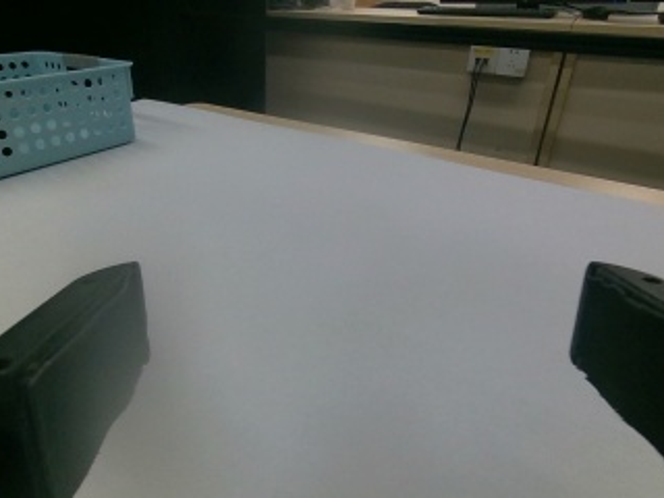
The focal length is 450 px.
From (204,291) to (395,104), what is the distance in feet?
4.724

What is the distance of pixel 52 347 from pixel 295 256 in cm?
24.0

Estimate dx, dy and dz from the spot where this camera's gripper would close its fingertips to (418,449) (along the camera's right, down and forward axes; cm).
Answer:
(2.9, 7.0, 6.6)

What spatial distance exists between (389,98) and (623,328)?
1.591 m

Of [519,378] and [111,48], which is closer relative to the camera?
[519,378]

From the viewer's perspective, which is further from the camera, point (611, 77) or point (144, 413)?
point (611, 77)

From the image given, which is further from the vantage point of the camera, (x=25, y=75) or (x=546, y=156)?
(x=546, y=156)

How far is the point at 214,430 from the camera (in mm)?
182

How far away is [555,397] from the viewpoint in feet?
0.667

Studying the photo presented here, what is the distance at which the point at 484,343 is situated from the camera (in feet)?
0.760

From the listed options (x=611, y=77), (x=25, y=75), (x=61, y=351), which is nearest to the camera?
(x=61, y=351)

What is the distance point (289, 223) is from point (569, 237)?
0.669 feet

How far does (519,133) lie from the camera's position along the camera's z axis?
1421 mm

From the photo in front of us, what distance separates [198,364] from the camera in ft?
0.697

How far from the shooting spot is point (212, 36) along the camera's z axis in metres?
1.161

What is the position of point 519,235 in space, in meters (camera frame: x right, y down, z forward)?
(0.136, -0.010, 0.332)

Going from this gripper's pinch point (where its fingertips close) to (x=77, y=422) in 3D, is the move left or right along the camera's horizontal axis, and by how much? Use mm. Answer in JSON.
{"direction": "left", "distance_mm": 42}

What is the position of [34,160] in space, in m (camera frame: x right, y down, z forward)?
(-0.282, -0.084, 0.413)

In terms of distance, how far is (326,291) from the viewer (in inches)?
10.45

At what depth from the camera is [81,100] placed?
1.409ft

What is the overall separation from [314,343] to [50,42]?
0.902m

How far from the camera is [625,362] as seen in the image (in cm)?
8.0

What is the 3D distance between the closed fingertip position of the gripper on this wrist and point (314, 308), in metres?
0.143

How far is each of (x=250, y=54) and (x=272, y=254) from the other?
1185mm

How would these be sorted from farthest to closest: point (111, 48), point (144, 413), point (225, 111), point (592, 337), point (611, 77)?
point (611, 77) > point (111, 48) > point (225, 111) > point (144, 413) > point (592, 337)

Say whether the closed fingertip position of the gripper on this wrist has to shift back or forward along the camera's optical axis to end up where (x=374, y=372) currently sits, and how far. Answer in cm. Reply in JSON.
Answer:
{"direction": "forward", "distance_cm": 10.0}

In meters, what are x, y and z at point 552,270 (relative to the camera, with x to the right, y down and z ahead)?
(0.141, 0.014, 0.291)
